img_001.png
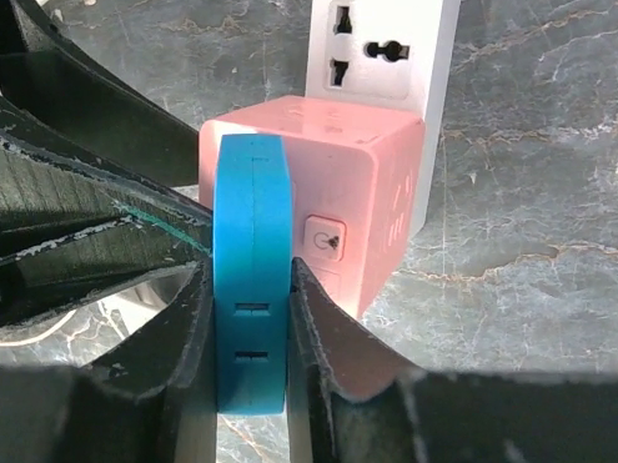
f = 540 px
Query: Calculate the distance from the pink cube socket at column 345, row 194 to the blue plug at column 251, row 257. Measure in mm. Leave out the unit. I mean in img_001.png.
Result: 50
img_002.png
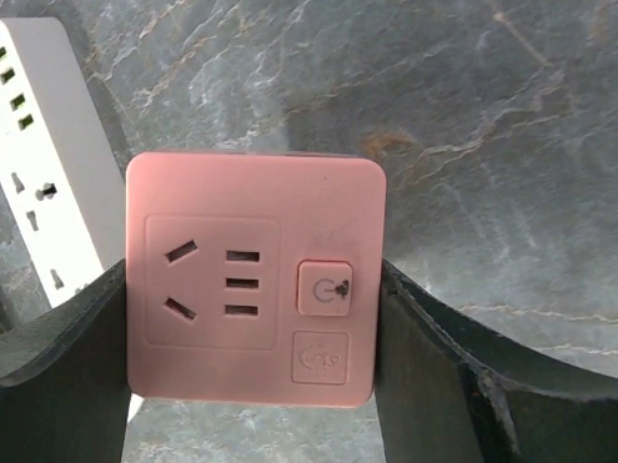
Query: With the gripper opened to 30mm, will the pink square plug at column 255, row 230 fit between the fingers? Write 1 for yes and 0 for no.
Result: 0
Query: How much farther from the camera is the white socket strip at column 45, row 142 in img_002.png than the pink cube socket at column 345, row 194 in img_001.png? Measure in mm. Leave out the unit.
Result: 82
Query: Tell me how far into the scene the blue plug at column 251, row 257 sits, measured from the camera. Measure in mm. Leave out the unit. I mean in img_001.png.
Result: 113
